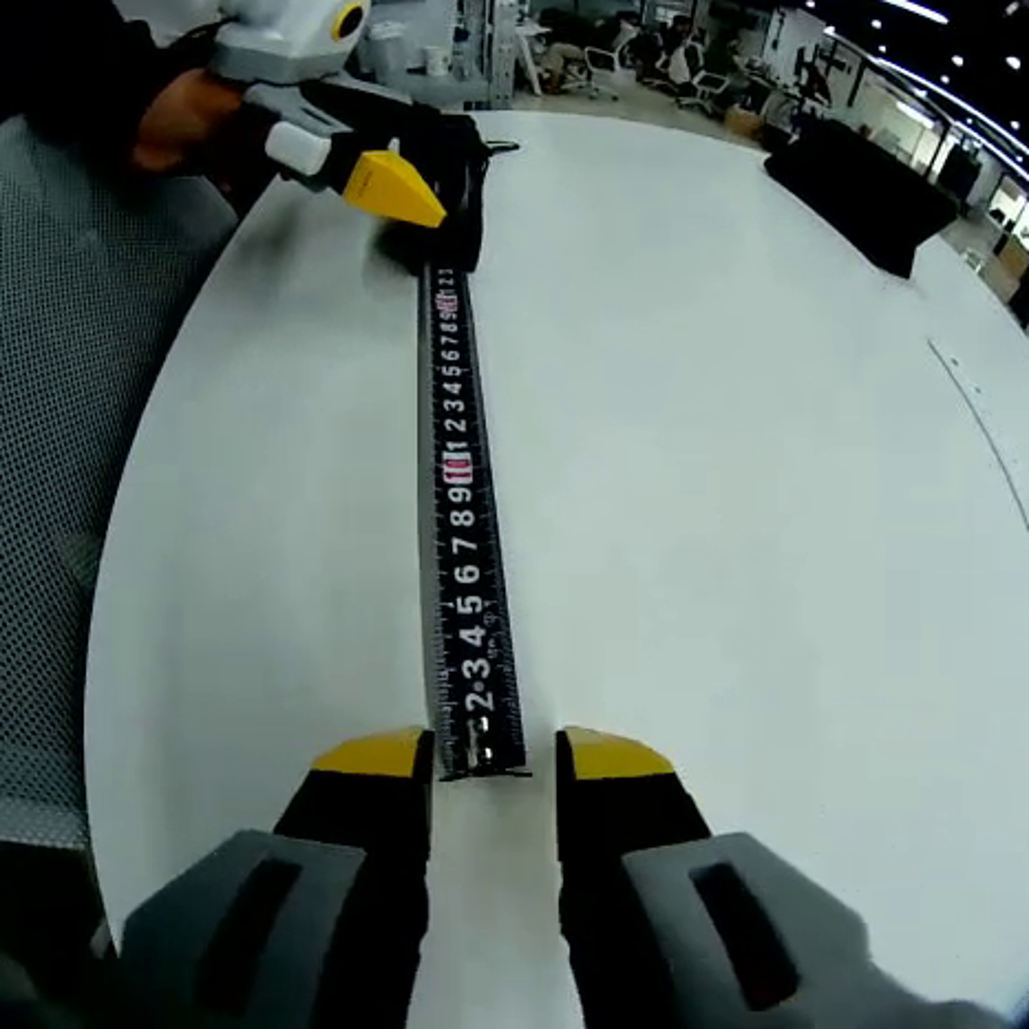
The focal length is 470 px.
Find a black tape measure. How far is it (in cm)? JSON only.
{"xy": [464, 592], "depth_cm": 14.0}
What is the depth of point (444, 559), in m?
0.146
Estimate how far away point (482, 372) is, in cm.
20.0
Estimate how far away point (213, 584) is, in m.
0.155
